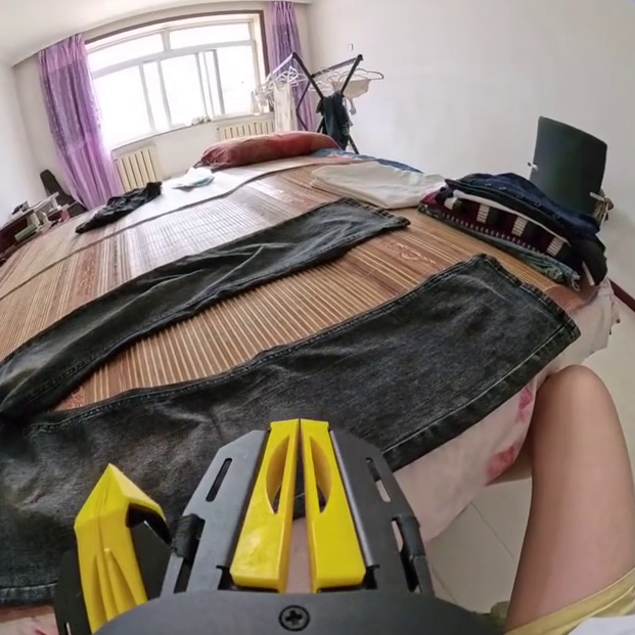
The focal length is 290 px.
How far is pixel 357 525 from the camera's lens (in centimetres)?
5.9

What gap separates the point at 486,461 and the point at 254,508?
0.367m

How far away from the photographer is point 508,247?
0.582 metres

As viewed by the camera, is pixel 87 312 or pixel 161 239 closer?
pixel 87 312

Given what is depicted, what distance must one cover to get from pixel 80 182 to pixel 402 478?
427.7cm

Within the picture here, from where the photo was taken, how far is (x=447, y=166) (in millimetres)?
2563

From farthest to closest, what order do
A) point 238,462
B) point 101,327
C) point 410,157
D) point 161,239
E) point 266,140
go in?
point 410,157 > point 266,140 > point 161,239 > point 101,327 > point 238,462

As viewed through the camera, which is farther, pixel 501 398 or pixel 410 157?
pixel 410 157

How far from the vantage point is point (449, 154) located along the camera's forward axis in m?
2.490

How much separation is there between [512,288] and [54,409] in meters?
0.743

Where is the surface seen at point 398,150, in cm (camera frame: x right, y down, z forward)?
(89.4, -189.7, 297.4)

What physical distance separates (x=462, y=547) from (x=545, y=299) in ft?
2.166

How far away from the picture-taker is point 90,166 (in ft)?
8.903

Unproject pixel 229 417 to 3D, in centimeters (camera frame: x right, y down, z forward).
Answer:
(-9.6, 10.6, 29.0)

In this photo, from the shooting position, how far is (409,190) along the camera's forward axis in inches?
33.35

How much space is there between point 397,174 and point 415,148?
7.675ft

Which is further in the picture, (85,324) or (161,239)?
(161,239)

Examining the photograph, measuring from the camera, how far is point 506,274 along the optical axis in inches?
17.53

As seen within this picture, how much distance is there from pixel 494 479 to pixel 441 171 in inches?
118.90

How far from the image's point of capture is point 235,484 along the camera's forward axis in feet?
0.232

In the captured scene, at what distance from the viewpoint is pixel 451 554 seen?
0.539 m

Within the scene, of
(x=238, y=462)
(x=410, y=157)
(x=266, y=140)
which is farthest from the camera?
(x=410, y=157)

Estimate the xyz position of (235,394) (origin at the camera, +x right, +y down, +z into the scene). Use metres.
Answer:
(-0.095, 0.086, 0.316)
